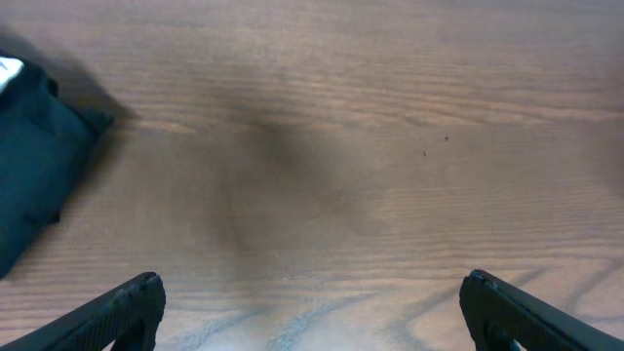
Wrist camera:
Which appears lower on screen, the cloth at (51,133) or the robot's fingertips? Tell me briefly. In the picture, the robot's fingertips appear lower than the cloth at (51,133).
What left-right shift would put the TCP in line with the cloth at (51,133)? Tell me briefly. Estimate: 190 mm to the left.
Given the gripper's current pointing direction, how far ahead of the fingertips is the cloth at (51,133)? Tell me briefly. 144 mm from the fingertips.
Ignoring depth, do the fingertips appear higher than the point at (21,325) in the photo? Yes.
